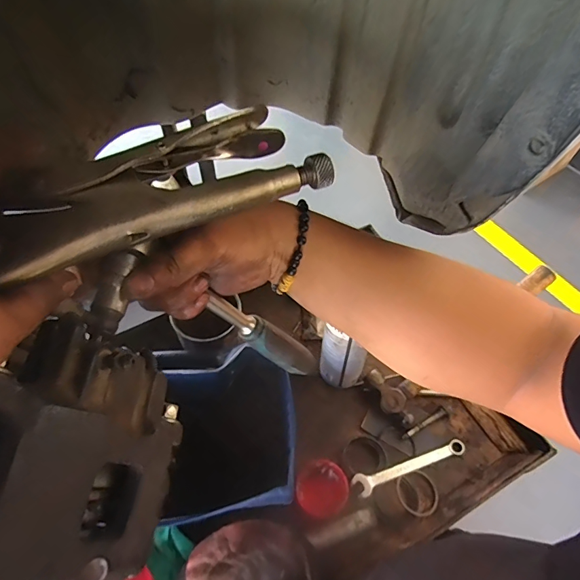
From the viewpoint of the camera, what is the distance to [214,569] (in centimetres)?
47.8

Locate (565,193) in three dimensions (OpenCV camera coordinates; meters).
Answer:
(1.179, -0.414, 1.813)

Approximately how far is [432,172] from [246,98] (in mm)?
229

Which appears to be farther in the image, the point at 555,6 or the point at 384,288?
the point at 384,288

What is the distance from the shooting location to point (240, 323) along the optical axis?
35.2 centimetres

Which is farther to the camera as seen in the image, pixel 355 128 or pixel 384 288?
pixel 355 128

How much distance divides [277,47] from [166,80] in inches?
4.39

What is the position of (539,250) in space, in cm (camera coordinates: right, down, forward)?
(116.2, -18.5, 197.1)

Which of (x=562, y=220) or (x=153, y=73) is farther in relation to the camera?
(x=562, y=220)

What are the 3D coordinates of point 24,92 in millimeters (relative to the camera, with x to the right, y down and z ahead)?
(-202, -150, 323)

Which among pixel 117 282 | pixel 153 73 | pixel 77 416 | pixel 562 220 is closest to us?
pixel 77 416

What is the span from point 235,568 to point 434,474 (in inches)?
11.45

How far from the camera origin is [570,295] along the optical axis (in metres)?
1.628

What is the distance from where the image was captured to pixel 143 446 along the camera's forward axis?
0.736ft

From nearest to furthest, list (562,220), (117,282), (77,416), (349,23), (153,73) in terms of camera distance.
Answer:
(77,416), (117,282), (349,23), (153,73), (562,220)

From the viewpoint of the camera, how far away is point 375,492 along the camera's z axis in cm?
56.1

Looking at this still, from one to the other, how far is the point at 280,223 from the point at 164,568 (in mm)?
434

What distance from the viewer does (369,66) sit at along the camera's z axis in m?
0.362

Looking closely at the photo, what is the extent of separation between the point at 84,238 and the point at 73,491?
10.9 cm

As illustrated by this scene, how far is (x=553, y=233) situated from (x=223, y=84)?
192.2 cm

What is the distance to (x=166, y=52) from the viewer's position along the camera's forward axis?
0.386 meters

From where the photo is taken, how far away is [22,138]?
339 millimetres

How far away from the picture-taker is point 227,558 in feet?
1.589
